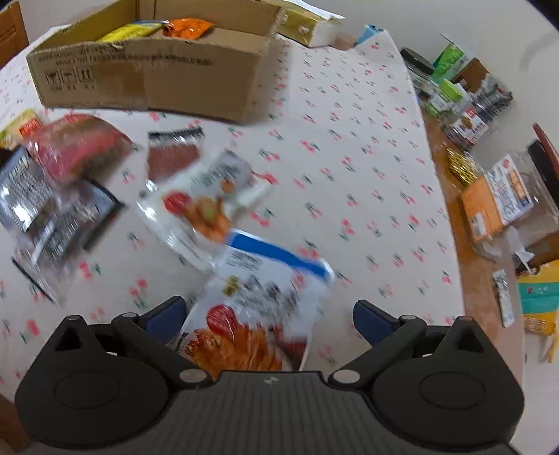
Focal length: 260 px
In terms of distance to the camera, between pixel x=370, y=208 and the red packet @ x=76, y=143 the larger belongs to pixel x=370, y=208.
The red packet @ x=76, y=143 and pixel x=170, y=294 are 0.129 m apart.
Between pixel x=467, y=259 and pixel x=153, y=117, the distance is 0.368 m.
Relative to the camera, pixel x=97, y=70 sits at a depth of 0.159 m.
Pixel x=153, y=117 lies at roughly 0.210 m from the camera.
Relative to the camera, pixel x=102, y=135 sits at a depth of 0.156 m.
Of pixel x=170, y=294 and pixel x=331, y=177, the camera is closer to pixel x=170, y=294.
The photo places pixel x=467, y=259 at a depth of 0.238 m.
